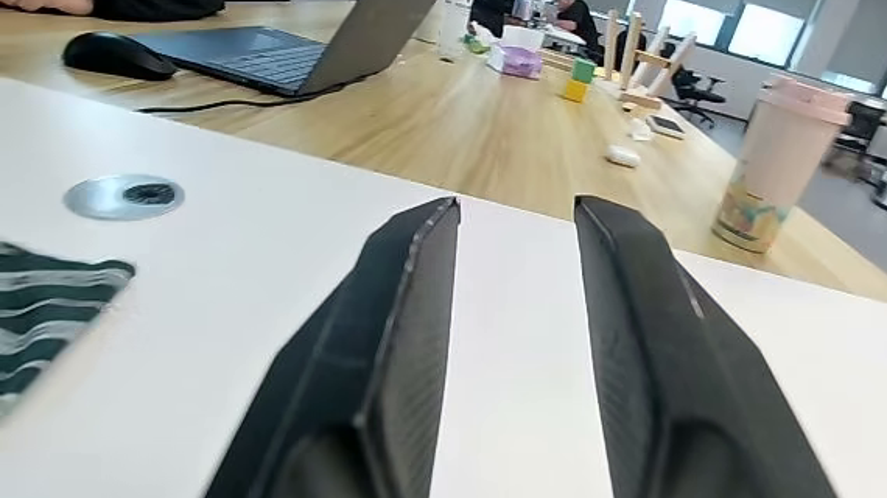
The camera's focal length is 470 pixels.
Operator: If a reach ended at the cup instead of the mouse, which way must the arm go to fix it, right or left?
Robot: left
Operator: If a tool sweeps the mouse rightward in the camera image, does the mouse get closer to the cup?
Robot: yes
